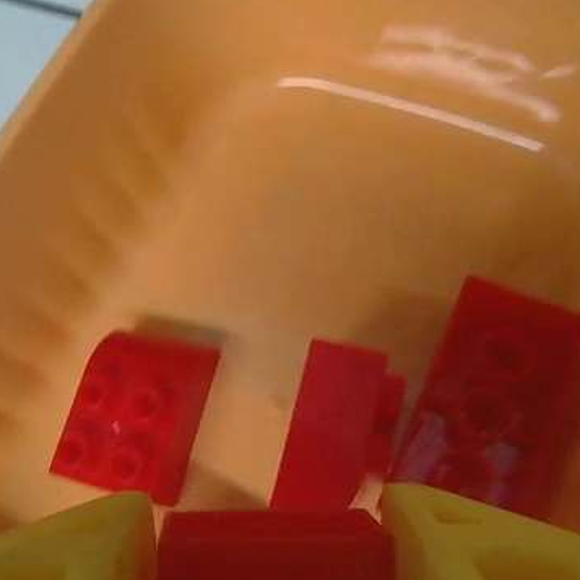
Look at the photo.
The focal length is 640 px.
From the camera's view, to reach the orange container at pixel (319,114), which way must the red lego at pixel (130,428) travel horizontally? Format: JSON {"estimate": "right"}
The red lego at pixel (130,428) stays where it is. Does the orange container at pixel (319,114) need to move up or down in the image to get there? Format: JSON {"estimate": "down"}
